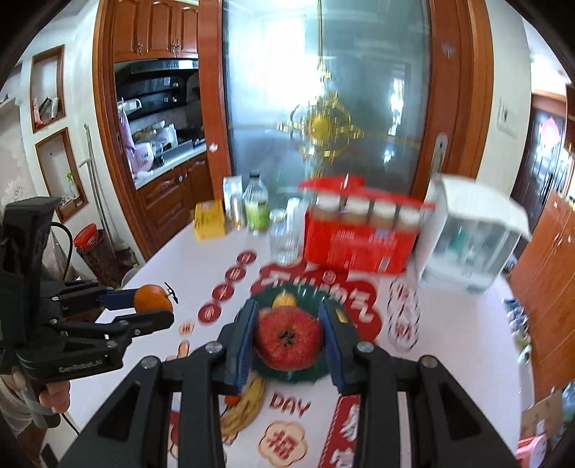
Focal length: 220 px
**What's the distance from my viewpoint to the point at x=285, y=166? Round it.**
26 inches

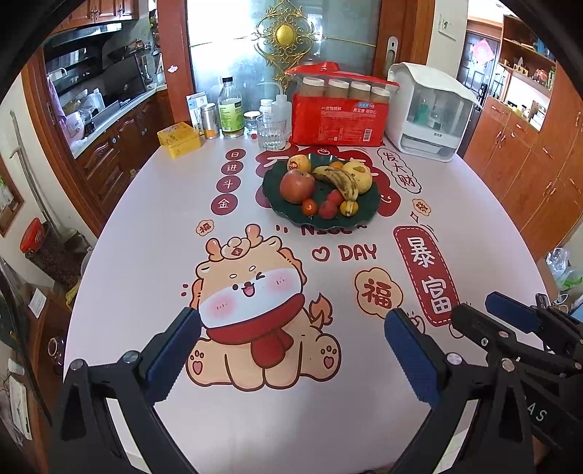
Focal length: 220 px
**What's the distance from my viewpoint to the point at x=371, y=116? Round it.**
20 inches

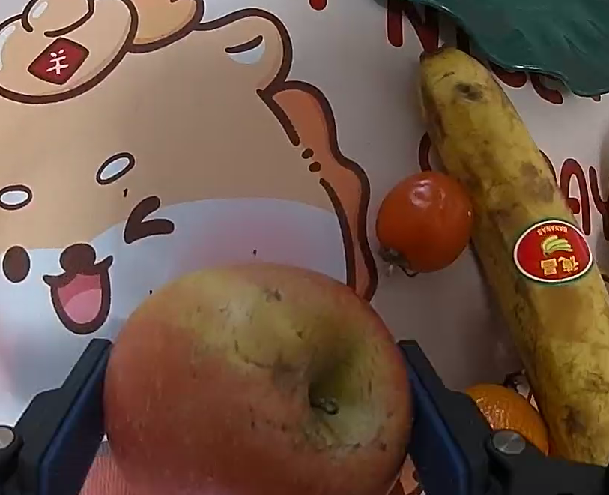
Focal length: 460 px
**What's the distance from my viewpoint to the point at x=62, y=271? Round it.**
5 inches

